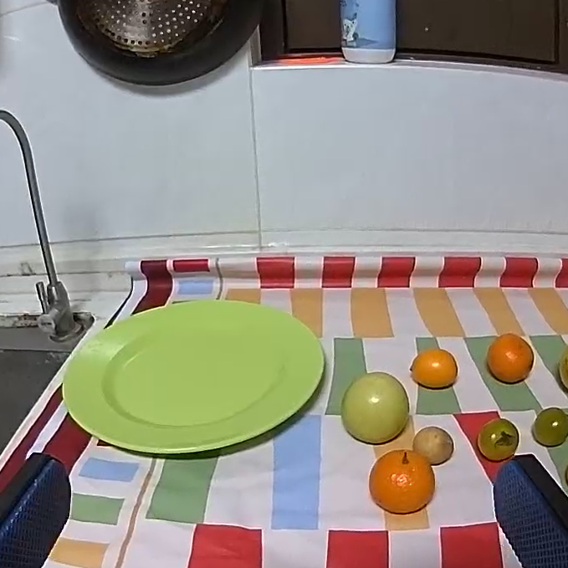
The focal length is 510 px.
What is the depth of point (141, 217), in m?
0.586
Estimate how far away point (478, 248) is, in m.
0.567
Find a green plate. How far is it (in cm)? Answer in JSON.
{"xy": [215, 371], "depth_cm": 44.0}
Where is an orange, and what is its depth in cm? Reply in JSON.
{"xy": [401, 481], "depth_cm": 28.8}
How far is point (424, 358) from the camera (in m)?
0.407
